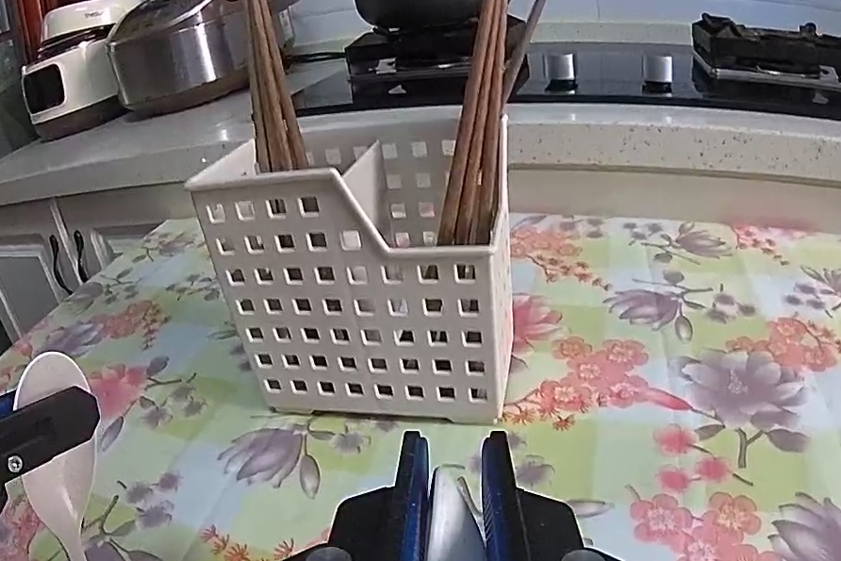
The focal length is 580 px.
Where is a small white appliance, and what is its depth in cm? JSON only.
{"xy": [68, 80], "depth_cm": 83.4}
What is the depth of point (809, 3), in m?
0.793
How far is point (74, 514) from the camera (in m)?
0.165
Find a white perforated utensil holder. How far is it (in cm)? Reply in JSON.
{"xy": [351, 310], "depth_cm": 28.2}
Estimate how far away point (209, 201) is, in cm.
26.1
